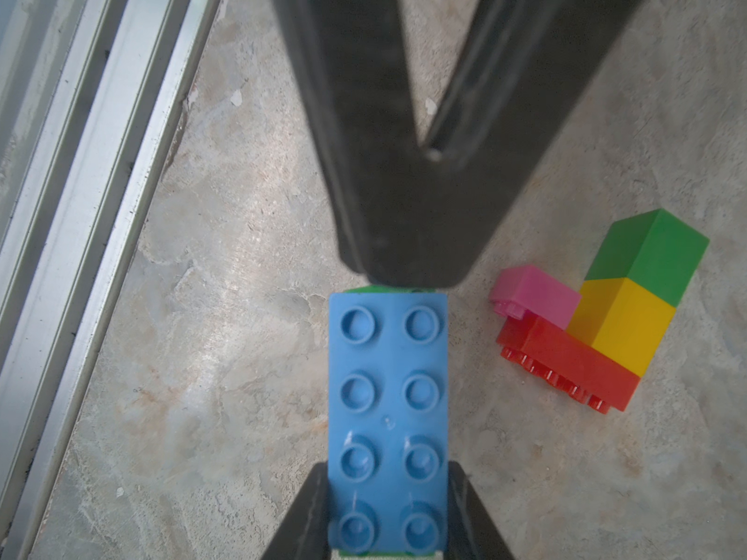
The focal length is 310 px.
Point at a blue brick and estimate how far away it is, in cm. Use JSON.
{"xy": [387, 412], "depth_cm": 8.4}
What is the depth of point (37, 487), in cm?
17.2
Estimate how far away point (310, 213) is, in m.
0.19
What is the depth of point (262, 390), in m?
0.18
